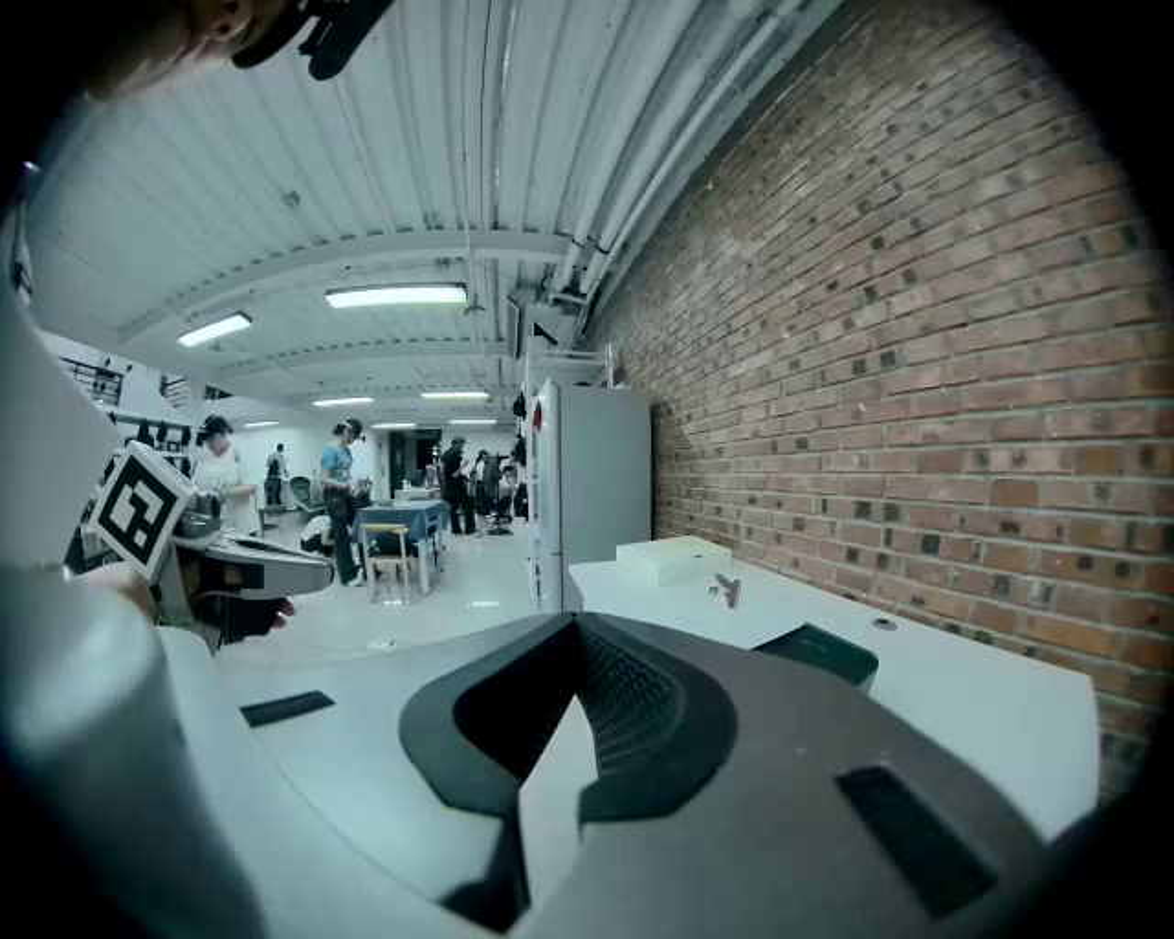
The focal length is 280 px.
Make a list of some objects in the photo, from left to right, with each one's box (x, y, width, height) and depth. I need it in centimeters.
- fluorescent ceiling light: [325, 284, 143, 24]; 177.1 cm
- blue table: [356, 501, 93, 93]; 211.2 cm
- wooden chair: [361, 525, 48, 78]; 248.1 cm
- white refrigerator: [526, 380, 125, 233]; 134.0 cm
- white box: [616, 536, 116, 51]; 76.9 cm

